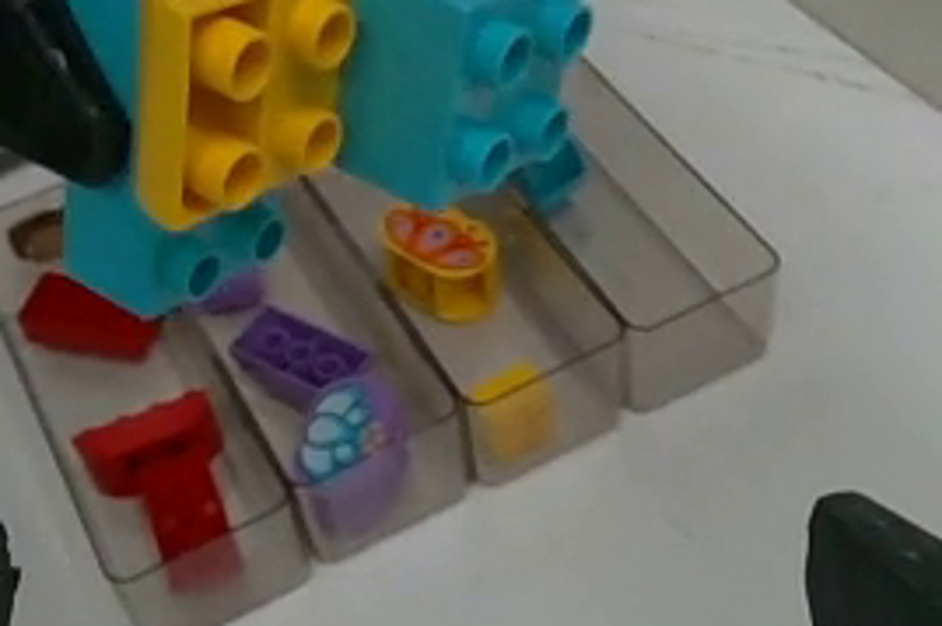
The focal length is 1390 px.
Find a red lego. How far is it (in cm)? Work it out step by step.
Location: (64, 316)
Endpoints: (26, 298), (142, 356)
Size in the image = √((142 - 26)² + (356 - 298)²) = 130 px
Real size ≈ 6.3 cm
Depth = focal length × real size / size in the image = 1390 × 6.3 / 130 = 67.4 cm
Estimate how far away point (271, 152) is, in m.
0.19
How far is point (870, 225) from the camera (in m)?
0.69
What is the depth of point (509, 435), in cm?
59.2
